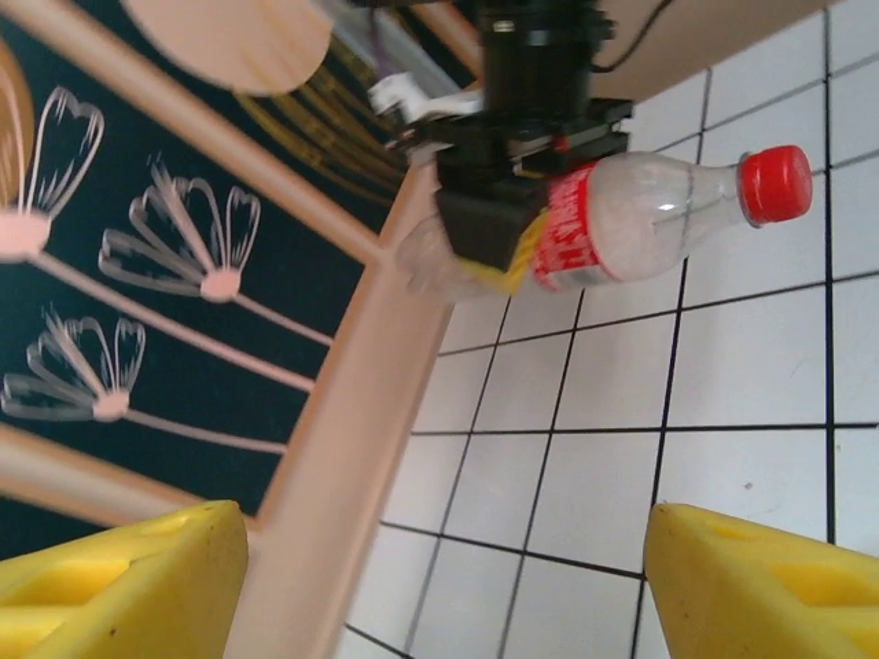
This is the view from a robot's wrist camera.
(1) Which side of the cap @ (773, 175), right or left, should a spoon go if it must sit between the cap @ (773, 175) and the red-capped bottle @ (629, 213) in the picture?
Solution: left
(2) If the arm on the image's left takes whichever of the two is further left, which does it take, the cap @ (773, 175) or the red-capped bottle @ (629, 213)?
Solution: the red-capped bottle
